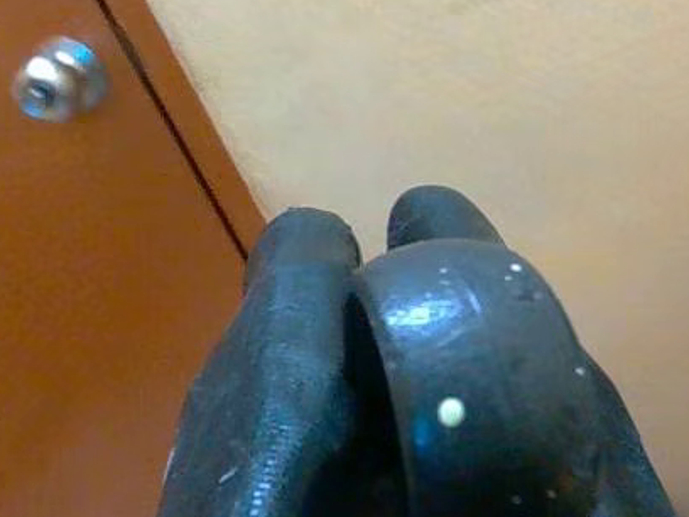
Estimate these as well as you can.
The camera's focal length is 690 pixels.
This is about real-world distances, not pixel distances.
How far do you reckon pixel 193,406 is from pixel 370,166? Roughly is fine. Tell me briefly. Looks like 49 cm.
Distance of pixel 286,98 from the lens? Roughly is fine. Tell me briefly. 52 cm.
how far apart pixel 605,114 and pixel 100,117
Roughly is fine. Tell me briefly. About 39 cm, straight-line.
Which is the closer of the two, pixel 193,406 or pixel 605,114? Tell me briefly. Pixel 193,406 is nearer.
